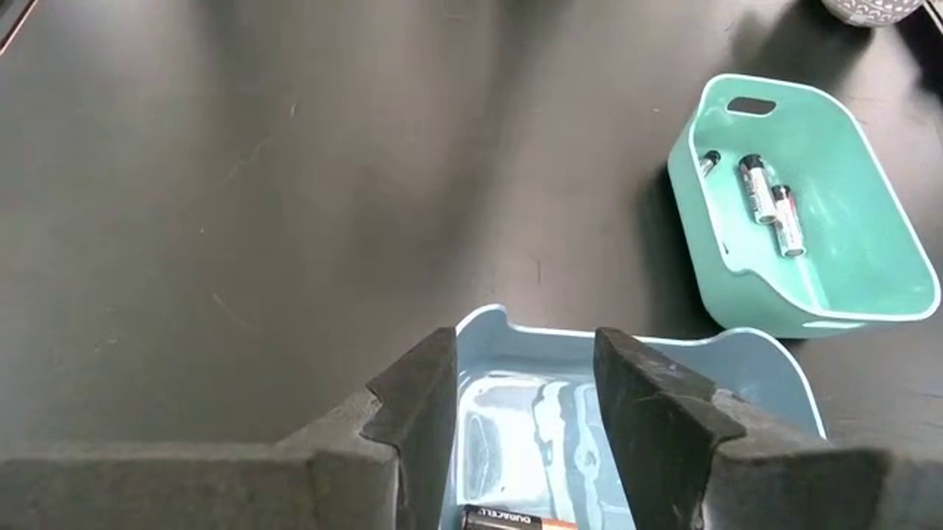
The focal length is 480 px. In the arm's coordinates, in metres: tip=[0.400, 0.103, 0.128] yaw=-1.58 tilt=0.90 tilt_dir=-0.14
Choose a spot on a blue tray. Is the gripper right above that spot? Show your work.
Blue tray: pixel (569, 437)
Spot straight below the gripper: (450, 445)
Gap right in the image ≈ 0.055 m
Gap up in the image ≈ 0.005 m
Image right, in the arm's axes = (cos(yaw), sin(yaw)) = (cos(-1.58), sin(-1.58)) = (-0.009, -1.000)
Image up, in the arm's axes = (-sin(yaw), cos(yaw)) = (1.000, -0.009)
Move = gap right * image right + gap up * image up = 0.055 * (-0.009, -1.000) + 0.005 * (1.000, -0.009) = (0.005, -0.055) m
Target = tip + move = (0.400, 0.103) + (0.005, -0.055) = (0.405, 0.048) m
Length of the move = sqrt(0.005^2 + (-0.055)^2) = 0.055 m
Lined up (within 0.02 m)? 0.055 >= 0.02, so no
